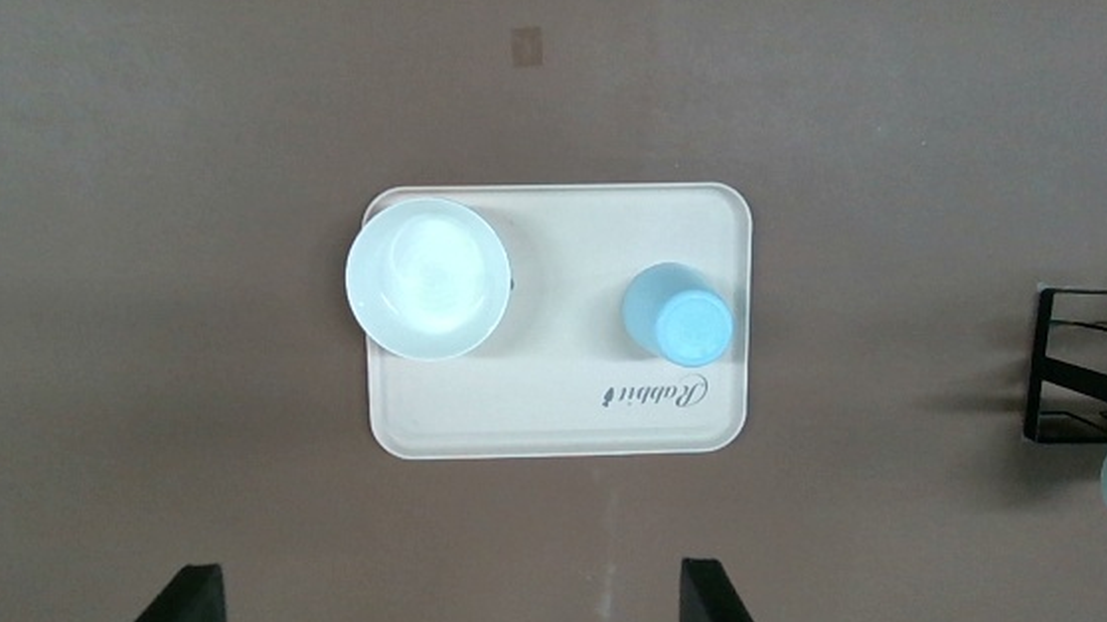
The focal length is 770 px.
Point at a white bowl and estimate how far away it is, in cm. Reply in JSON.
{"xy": [428, 281], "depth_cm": 59.5}
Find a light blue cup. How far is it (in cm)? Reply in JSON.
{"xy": [678, 320], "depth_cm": 53.5}
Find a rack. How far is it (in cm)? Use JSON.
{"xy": [1076, 364], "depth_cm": 63.5}
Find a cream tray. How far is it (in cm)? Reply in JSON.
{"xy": [541, 404], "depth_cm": 62.8}
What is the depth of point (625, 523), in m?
0.645
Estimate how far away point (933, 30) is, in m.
0.596
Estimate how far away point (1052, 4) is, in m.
0.595
